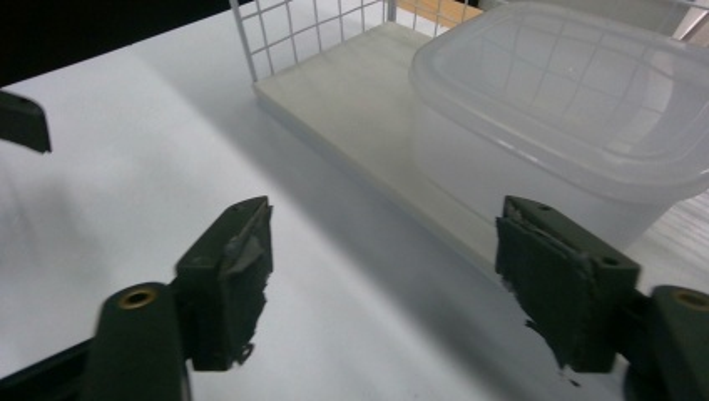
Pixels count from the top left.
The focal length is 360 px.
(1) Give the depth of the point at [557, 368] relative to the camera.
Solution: 156 millimetres
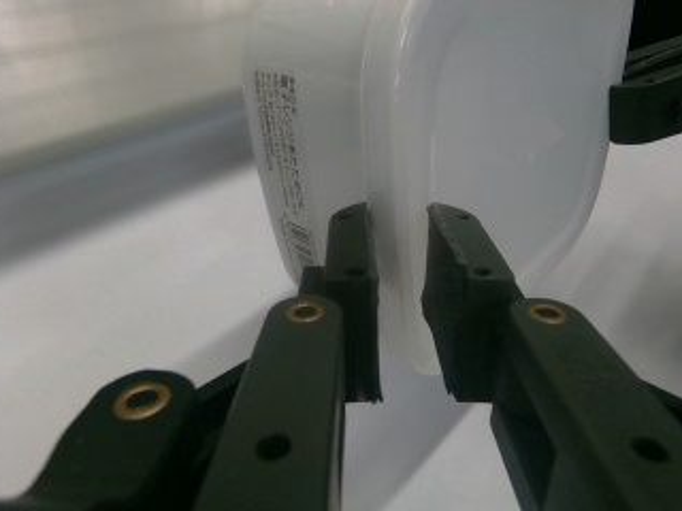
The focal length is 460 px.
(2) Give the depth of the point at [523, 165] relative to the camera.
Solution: 162 millimetres
